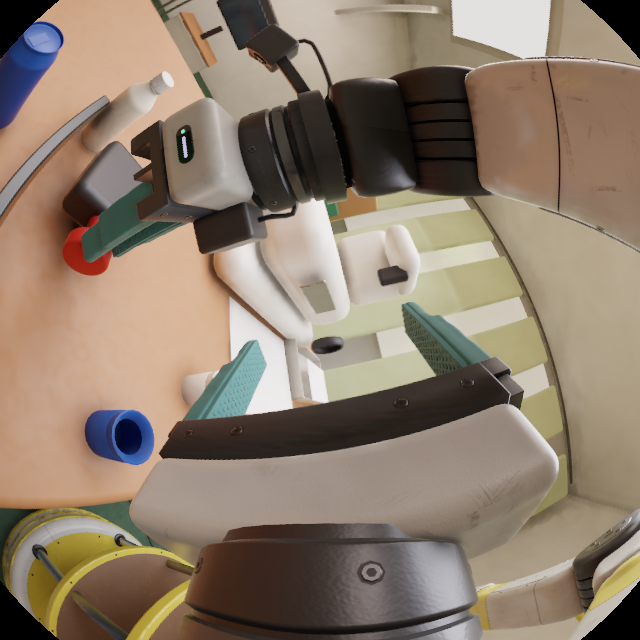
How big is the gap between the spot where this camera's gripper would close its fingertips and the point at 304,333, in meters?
0.700

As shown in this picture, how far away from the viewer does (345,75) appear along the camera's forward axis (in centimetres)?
213.8

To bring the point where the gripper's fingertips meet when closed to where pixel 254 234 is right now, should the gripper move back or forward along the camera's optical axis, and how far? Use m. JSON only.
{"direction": "back", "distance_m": 0.059}

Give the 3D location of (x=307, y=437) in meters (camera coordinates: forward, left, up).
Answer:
(0.061, 0.003, -0.031)

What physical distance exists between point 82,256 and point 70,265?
2.4 cm

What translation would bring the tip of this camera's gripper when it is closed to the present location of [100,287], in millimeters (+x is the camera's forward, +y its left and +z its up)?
(22, 263, 50)

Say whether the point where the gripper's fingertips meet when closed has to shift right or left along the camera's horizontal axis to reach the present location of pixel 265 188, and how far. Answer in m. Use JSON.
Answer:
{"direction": "left", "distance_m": 0.035}

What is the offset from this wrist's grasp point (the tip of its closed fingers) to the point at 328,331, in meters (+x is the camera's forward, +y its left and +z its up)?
(1.679, -0.055, -0.074)

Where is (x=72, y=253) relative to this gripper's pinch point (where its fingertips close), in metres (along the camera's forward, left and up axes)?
(-0.053, 0.221, 0.070)

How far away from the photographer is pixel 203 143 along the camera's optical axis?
73mm

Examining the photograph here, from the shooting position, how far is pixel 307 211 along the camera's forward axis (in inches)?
20.17

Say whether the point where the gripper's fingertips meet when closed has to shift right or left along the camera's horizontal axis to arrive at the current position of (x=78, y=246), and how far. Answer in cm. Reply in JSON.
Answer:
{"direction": "left", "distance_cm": 20.8}

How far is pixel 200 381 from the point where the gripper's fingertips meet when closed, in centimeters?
23.5

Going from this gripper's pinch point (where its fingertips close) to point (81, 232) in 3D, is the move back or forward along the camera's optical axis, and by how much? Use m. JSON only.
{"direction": "back", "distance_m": 0.055}

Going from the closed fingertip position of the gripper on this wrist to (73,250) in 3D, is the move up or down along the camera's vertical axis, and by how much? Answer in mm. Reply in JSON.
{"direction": "up", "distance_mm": 71}

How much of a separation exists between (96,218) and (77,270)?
52 millimetres

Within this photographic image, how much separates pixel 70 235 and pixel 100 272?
0.160 ft

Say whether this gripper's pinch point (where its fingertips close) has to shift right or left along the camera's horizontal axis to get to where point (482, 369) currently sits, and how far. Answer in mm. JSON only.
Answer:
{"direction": "right", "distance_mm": 42}

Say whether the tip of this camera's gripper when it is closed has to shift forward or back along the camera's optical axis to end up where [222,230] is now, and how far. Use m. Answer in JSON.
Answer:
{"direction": "back", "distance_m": 0.062}

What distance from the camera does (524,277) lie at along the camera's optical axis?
1758mm
